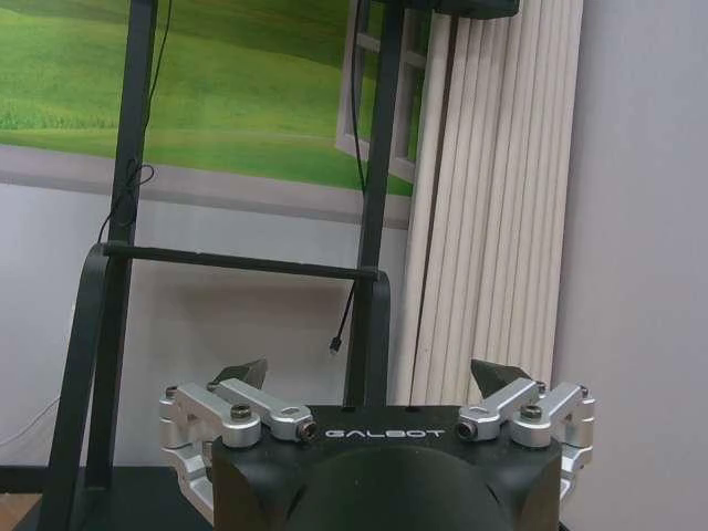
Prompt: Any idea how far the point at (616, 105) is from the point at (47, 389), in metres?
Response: Around 1.410 metres, point to point.

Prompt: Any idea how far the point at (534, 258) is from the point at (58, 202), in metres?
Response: Around 1.085 metres, point to point.

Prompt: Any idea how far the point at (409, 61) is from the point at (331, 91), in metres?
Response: Around 0.216 metres, point to point.

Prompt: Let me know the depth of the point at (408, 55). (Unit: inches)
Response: Maybe 42.3 inches.

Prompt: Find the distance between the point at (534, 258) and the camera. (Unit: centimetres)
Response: The camera is 99.3 centimetres from the point at (534, 258).

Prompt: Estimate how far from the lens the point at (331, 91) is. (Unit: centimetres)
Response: 104.7 centimetres, roughly.

